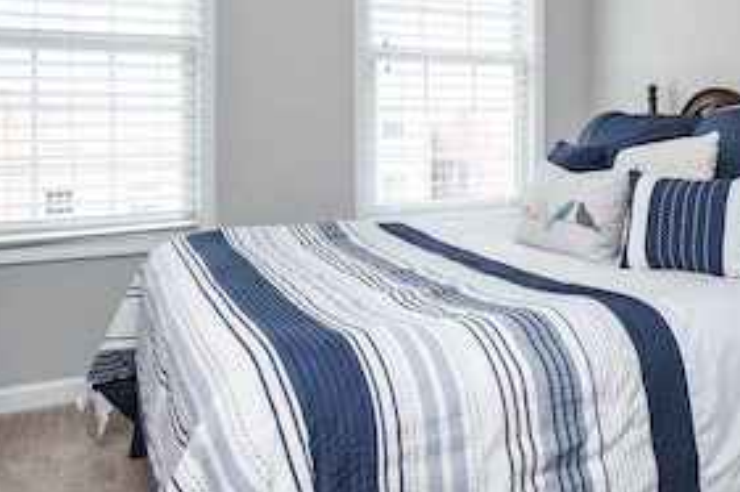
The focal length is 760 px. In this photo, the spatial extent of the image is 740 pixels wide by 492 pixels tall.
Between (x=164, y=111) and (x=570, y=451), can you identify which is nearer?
(x=570, y=451)

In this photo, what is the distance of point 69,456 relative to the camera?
285 centimetres

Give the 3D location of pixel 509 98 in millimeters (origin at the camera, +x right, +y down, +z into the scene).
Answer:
(757, -793, 3922)

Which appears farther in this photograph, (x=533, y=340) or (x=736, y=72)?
(x=736, y=72)

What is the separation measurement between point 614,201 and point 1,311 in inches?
94.6

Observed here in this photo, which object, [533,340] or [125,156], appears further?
[125,156]

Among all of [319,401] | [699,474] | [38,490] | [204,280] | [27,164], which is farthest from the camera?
[27,164]

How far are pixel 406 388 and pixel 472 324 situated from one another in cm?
21

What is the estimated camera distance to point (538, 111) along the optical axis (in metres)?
3.95

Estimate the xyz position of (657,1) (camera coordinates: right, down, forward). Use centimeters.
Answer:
(143, -121, 346)

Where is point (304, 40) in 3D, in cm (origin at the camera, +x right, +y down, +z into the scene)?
(-29, -95, 346)

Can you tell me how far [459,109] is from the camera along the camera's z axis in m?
3.82

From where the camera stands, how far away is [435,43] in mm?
3698

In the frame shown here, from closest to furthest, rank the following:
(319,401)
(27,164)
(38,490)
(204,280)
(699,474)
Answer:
(319,401)
(699,474)
(204,280)
(38,490)
(27,164)

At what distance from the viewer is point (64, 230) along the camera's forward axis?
327 cm

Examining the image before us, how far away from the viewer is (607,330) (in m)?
1.50

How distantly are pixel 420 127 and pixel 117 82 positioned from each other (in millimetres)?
1382

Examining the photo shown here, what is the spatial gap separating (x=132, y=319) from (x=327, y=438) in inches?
60.3

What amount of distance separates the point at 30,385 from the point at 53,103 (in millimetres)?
1108

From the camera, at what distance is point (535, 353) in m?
1.42

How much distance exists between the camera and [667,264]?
6.47 feet

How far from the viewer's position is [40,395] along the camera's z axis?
333 centimetres

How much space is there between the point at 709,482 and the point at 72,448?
2182 millimetres
